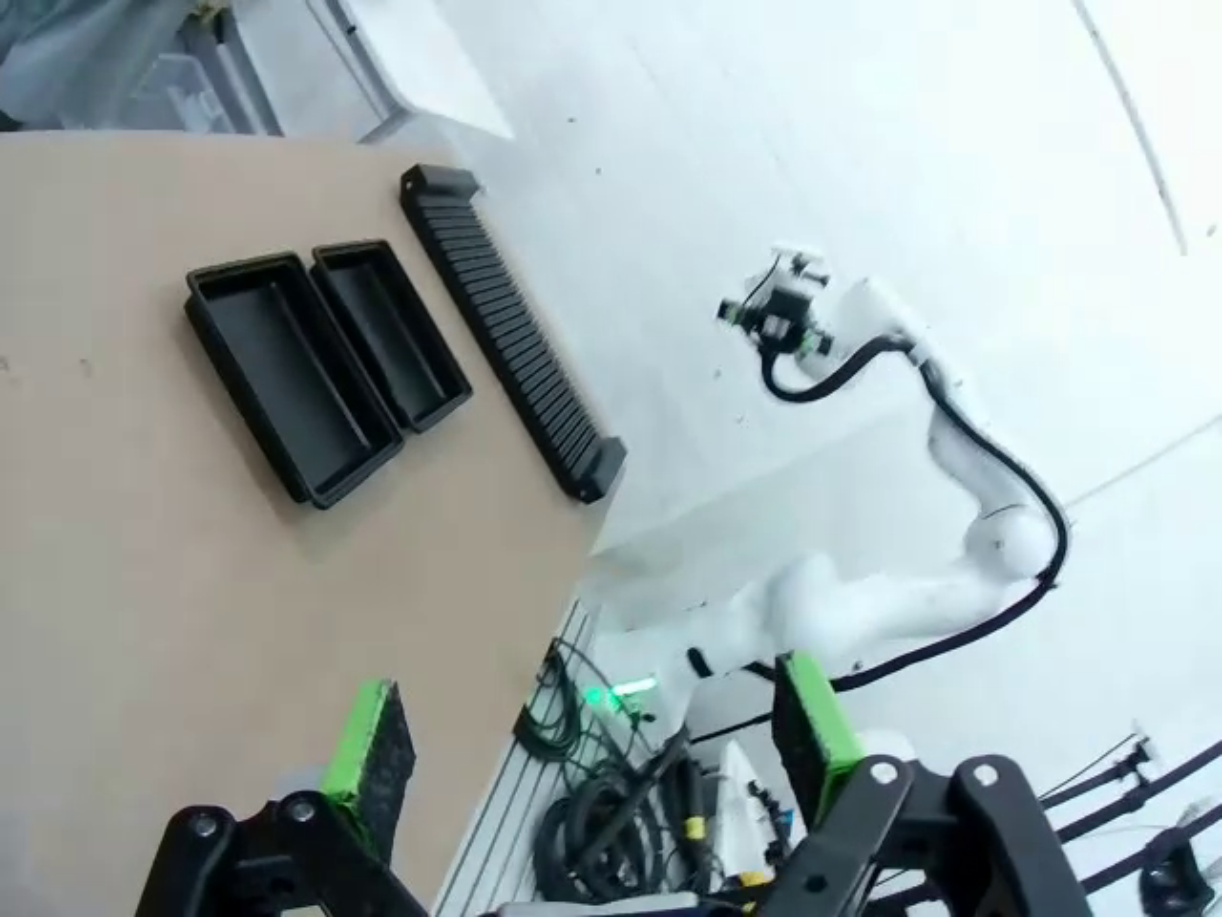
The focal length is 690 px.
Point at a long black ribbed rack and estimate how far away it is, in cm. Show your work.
Pixel: (583, 459)
Endpoints: (423, 166), (606, 493)
Apparent span = sqrt((606 - 423)^2 + (493 - 166)^2) = 375 px
Actual span ≈ 46.8 cm
Depth = focal length * actual span / apparent span = 690 * 46.8 / 375 = 86.1 cm
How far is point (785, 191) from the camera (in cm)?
176.0
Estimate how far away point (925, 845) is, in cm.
9.1
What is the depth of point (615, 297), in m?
1.947
